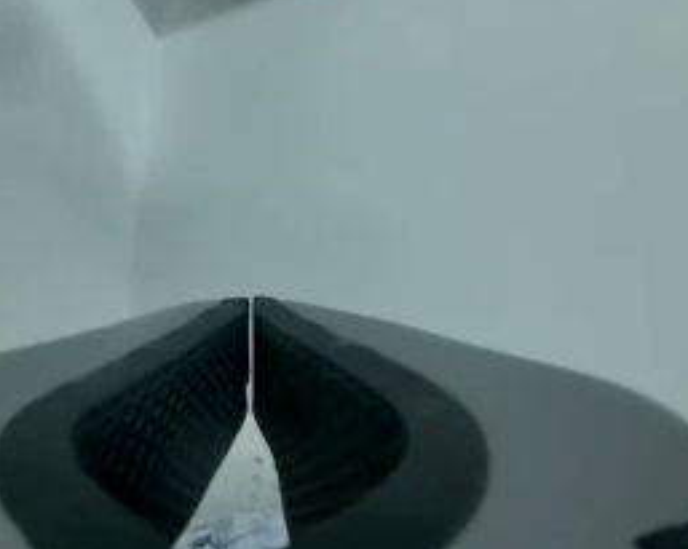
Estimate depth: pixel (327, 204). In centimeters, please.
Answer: 29.7 centimeters
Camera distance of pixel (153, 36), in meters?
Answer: 0.367 meters
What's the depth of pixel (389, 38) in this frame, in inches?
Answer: 10.1 inches
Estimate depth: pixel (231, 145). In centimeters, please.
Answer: 33.5 centimeters
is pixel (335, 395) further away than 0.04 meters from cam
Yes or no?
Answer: yes
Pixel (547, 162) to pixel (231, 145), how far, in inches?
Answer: 9.7 inches
